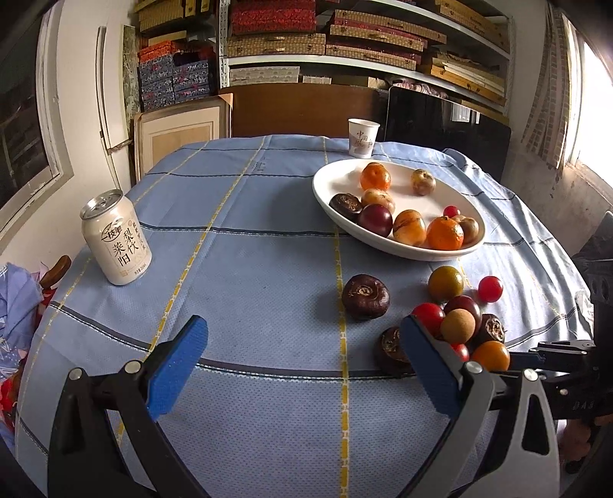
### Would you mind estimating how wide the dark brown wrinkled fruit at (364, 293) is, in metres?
roughly 0.04 metres

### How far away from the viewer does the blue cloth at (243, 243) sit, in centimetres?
Estimated at 26 centimetres.

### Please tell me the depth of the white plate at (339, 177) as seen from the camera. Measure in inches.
14 inches.

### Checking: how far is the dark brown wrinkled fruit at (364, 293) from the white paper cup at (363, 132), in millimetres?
It's about 405 millimetres.

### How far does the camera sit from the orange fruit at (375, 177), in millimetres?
319 millimetres, roughly.

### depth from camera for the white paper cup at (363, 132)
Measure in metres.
Somewhere near 0.46 metres.

